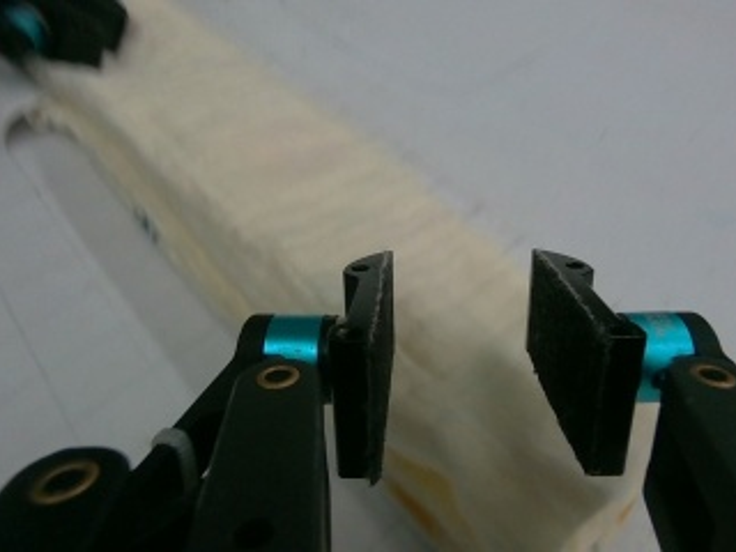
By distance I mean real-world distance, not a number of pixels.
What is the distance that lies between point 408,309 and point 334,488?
2.16 inches

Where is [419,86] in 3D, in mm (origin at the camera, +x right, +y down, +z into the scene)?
(24, -88, 229)

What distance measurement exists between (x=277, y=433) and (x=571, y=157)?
0.179 meters

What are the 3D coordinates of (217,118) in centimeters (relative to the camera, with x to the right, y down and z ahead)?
(-6.1, -6.4, 20.9)

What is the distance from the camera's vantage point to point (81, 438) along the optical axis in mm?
139

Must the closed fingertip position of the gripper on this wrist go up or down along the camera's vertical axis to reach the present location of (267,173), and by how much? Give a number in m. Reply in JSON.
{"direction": "up", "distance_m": 0.045}

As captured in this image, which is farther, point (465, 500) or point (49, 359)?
point (49, 359)

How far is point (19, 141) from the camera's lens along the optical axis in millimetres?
216

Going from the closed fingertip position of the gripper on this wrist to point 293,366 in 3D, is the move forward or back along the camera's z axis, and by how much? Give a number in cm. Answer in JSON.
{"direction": "back", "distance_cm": 3.9}

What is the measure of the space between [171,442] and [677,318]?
7.6cm

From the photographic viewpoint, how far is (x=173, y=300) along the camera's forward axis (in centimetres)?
16.4

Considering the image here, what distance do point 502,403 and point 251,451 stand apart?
0.079 m

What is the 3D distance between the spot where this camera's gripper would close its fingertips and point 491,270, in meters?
0.057

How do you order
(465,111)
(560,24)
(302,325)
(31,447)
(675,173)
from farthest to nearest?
(560,24)
(465,111)
(675,173)
(31,447)
(302,325)

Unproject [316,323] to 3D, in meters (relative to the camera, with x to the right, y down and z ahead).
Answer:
(-0.008, 0.008, 0.081)

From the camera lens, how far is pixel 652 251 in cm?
16.6

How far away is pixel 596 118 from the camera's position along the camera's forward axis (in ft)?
0.690

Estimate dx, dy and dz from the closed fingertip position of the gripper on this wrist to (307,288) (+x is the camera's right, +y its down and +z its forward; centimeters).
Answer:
(-3.7, -0.2, 4.7)

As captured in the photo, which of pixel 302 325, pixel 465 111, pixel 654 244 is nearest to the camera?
pixel 302 325

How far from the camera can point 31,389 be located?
5.84 inches

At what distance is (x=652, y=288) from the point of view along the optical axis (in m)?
0.157

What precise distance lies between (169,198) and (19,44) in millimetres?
90

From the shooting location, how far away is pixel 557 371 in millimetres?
87

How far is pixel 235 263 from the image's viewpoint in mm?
169

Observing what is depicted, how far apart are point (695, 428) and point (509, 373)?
0.074 meters

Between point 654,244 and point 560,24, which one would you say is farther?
point 560,24

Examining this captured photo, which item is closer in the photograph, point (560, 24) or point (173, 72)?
point (173, 72)
